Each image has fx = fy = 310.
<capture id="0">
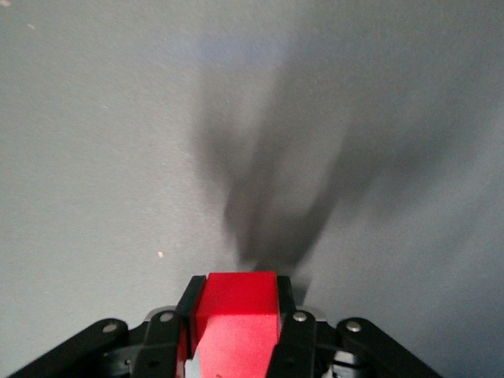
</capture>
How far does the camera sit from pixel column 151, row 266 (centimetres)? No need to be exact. 19 centimeters or so.
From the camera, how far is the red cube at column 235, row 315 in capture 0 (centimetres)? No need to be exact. Close to 12 centimeters.
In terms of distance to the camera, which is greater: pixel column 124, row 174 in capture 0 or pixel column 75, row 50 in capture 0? That's pixel column 124, row 174 in capture 0.
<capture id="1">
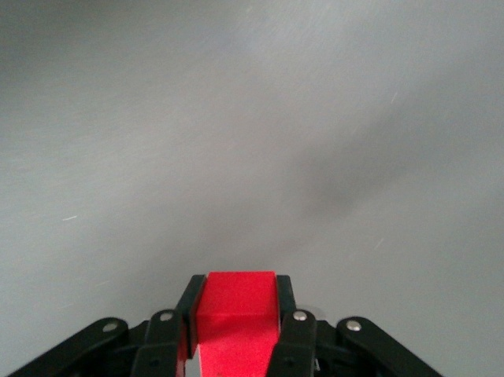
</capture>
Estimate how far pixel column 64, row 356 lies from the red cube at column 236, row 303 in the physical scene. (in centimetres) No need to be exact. About 6 centimeters.
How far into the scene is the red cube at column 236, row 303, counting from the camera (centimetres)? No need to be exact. Close to 13 centimeters.
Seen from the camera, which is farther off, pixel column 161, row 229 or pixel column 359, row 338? The more distant is pixel column 161, row 229.
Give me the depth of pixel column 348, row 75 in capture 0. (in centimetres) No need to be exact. Around 13 centimeters.
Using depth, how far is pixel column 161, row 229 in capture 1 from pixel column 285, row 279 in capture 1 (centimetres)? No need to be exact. Looks like 16 centimeters.
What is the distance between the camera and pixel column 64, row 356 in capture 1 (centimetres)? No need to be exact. 9 centimeters or so.
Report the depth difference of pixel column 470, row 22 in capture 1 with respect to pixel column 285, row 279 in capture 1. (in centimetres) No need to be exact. Pixel column 470, row 22 in capture 1 is farther by 10 centimeters.
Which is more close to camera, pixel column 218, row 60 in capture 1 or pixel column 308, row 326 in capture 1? It's pixel column 308, row 326 in capture 1.
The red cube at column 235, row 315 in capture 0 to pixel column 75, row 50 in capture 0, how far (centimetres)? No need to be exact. Straight line: 13 centimeters.
